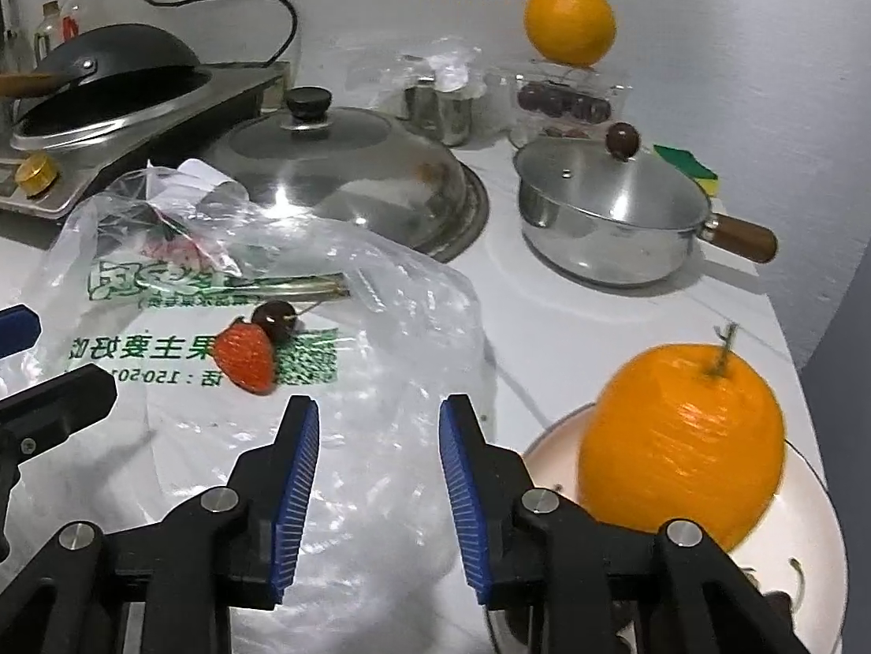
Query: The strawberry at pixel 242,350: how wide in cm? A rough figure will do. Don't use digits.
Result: Four centimetres
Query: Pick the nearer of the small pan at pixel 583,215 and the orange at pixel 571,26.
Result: The small pan
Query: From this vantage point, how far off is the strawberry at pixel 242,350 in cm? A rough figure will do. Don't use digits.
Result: Twenty-six centimetres
